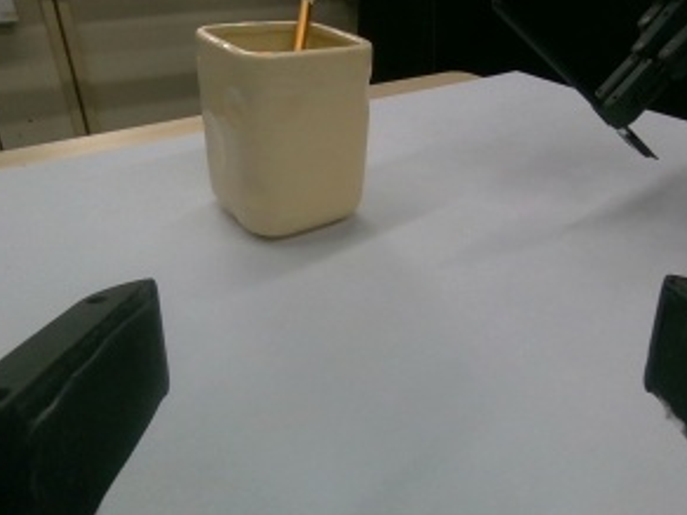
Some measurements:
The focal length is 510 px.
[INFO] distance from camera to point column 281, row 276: 28.7 cm
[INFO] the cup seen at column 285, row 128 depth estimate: 27.2 cm
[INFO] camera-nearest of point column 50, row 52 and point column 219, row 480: point column 219, row 480
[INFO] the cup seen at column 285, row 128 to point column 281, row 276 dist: 8.1 cm
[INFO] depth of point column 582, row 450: 19.8 cm
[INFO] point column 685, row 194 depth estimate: 39.9 cm
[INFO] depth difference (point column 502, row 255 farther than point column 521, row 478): 12.7 cm
